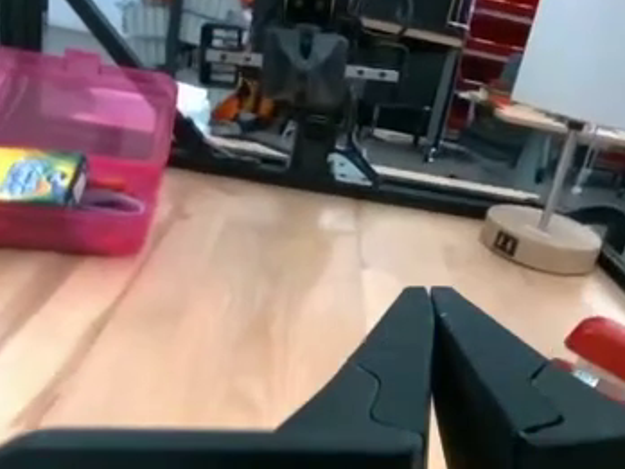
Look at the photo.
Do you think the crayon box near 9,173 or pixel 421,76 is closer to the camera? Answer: Looking at the crayon box near 9,173 and pixel 421,76, the camera sits closer to the crayon box near 9,173.
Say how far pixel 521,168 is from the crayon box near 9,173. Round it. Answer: A straight line from pixel 521,168 to the crayon box near 9,173 would be 287 cm long.
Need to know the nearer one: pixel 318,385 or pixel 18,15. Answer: Of pixel 318,385 and pixel 18,15, the lower depth value goes to pixel 318,385.
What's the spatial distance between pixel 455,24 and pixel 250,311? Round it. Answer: The direct distance between pixel 455,24 and pixel 250,311 works out to 408 cm.
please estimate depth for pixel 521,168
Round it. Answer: The camera is separated from pixel 521,168 by 300 cm.
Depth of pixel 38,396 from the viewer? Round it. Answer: The estimated depth of pixel 38,396 from the camera is 34 cm.
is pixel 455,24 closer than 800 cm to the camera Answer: yes
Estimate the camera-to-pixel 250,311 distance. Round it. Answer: Pixel 250,311 is at a depth of 46 cm.
